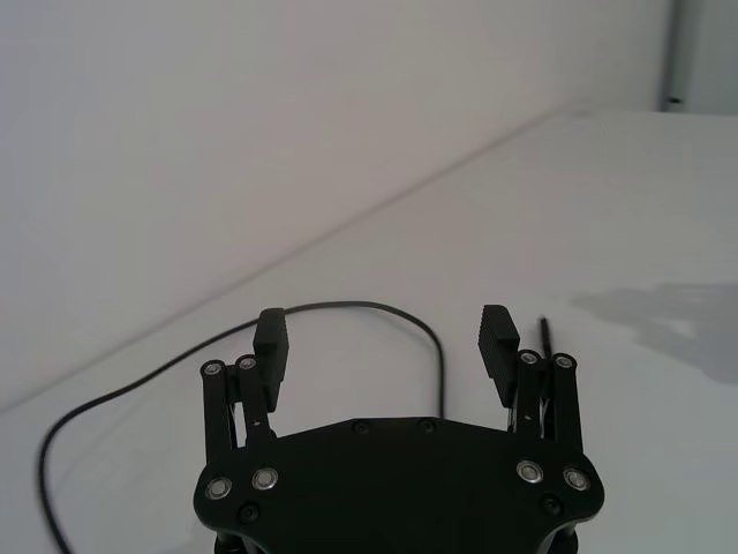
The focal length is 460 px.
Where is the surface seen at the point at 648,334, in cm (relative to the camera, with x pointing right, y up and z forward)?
(18.6, -3.6, 29.8)

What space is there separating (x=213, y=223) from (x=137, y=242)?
0.07 metres

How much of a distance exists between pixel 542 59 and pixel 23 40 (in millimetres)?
615

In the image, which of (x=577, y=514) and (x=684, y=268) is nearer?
(x=577, y=514)

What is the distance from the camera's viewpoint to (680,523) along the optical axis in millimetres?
205

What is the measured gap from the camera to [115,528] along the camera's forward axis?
10.53 inches

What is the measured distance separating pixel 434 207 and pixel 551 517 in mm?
473

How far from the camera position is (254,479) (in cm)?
10.1

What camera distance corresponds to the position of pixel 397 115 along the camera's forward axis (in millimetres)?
534

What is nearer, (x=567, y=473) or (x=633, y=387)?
(x=567, y=473)

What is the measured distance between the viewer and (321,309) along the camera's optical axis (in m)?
0.42

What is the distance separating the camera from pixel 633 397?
263mm

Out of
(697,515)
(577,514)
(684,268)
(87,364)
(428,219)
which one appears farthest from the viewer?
(428,219)

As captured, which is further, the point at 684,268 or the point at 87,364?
the point at 87,364

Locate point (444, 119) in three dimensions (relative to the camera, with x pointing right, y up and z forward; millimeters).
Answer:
(99, 206, 586)

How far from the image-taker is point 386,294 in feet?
1.37

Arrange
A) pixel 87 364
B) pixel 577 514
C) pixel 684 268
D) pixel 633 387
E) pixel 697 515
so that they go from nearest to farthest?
pixel 577 514 → pixel 697 515 → pixel 633 387 → pixel 684 268 → pixel 87 364

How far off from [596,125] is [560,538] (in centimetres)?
65.2

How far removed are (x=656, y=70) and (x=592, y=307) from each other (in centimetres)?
80.5

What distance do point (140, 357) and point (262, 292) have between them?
12.7 cm

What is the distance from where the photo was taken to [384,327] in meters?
0.38

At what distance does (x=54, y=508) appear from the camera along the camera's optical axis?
0.944 feet

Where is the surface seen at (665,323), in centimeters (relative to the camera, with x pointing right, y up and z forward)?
(19.9, -3.0, 30.1)
